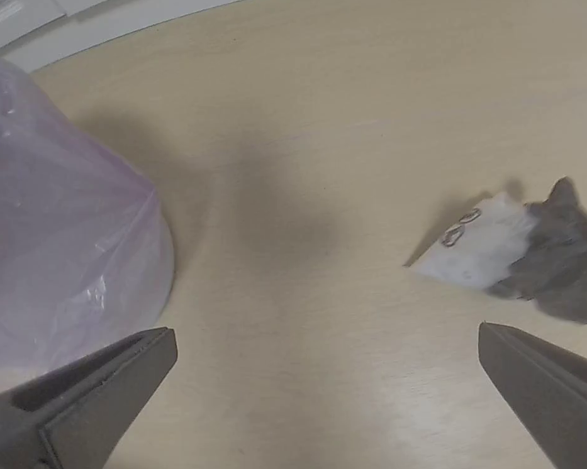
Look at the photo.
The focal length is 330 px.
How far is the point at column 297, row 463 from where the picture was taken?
Roughly 29.1 cm.

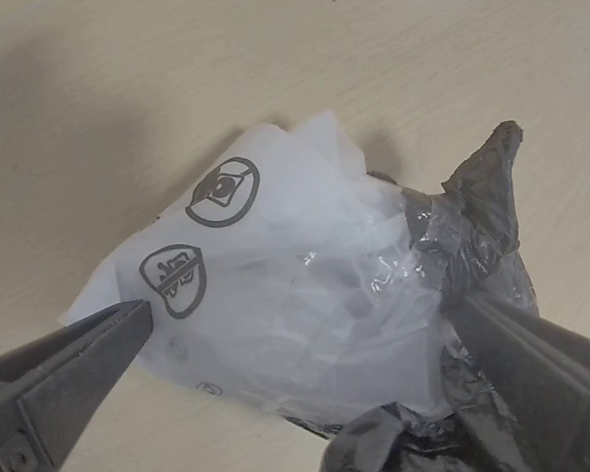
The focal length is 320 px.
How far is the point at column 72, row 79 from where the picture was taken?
Roughly 11.7 cm.

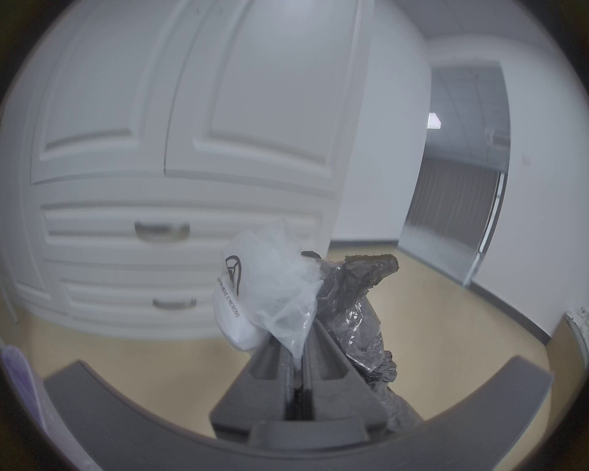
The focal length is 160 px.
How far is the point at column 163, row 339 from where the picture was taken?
Roughly 32.2 cm.

